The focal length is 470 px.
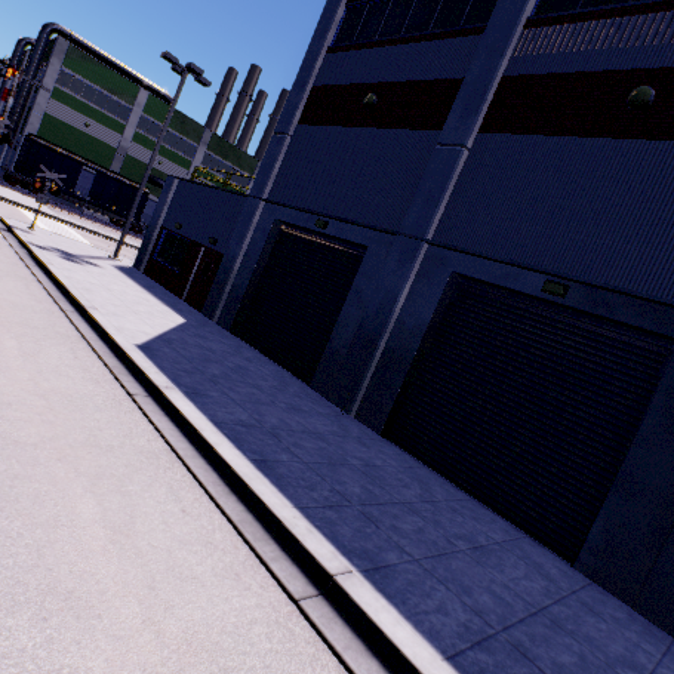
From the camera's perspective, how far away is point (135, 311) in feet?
46.0

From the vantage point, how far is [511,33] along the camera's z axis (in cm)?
1157

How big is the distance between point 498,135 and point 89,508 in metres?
11.3

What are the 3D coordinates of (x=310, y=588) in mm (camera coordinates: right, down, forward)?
(-270, 2660, 5009)

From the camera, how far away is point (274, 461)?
24.4 feet

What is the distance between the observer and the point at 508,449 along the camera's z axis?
9.86 metres

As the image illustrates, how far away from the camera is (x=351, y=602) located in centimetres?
479

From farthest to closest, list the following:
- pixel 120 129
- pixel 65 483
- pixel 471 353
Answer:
pixel 120 129 > pixel 471 353 > pixel 65 483

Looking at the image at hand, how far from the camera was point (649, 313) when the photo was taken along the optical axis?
8339 mm

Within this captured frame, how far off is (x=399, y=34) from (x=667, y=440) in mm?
13853

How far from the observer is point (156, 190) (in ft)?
186

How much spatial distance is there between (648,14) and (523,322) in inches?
267

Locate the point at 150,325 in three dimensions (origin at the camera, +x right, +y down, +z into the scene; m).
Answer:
(-5.05, -0.32, 13.13)

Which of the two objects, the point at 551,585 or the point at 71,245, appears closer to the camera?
the point at 551,585

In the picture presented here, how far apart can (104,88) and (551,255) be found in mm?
54981

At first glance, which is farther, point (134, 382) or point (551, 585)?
point (134, 382)

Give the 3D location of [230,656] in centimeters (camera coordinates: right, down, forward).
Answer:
(-86, 259, 387)

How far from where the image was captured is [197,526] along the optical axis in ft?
17.8

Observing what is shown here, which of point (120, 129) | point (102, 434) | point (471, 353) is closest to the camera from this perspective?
point (102, 434)

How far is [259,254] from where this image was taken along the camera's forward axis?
17241 millimetres

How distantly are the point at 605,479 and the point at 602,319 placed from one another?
3063mm

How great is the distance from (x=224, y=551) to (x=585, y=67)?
11.8 meters

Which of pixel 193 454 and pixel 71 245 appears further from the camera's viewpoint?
pixel 71 245
